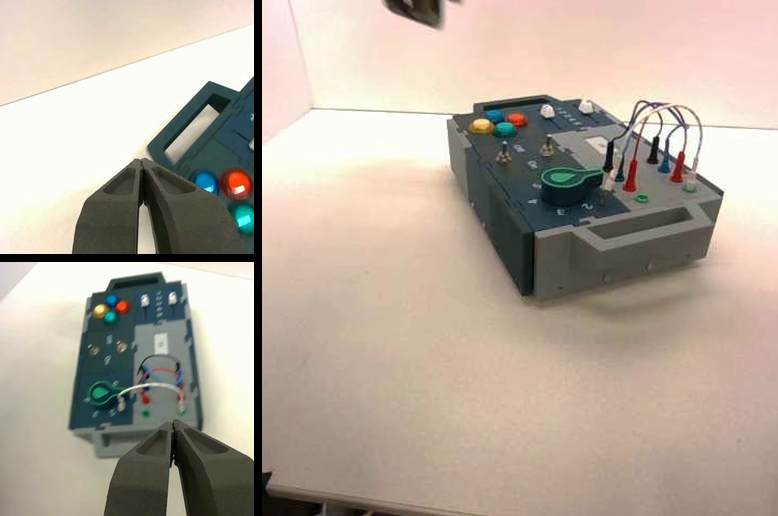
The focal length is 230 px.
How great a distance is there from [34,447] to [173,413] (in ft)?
1.012

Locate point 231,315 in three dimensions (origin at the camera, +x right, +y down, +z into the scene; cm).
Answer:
(24.4, -17.3, 49.5)

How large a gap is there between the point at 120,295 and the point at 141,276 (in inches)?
2.83

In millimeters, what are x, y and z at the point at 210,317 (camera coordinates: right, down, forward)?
(197, -170, 508)

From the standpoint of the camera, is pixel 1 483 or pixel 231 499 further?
pixel 1 483

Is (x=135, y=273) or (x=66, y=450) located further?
(x=135, y=273)

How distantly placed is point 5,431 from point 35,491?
155 millimetres

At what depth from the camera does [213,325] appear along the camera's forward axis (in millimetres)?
496

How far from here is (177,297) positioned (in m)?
0.446

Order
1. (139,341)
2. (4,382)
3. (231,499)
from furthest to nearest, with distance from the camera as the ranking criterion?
1. (4,382)
2. (139,341)
3. (231,499)

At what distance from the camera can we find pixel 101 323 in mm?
470

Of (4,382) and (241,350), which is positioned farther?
(4,382)

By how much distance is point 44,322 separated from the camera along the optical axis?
64.2cm

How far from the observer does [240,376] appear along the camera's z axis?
42.9 centimetres

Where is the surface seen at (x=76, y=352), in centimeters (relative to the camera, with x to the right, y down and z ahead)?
(-11.8, -8.9, 56.8)

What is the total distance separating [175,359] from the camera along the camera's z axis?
0.387m

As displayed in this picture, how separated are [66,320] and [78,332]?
0.196ft

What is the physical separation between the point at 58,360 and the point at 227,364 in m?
0.394

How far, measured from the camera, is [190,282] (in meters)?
0.568

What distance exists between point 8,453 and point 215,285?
2.021ft

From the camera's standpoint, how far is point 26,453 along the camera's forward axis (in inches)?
19.44

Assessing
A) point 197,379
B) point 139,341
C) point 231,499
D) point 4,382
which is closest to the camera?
point 231,499

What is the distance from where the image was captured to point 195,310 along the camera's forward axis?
0.527 metres
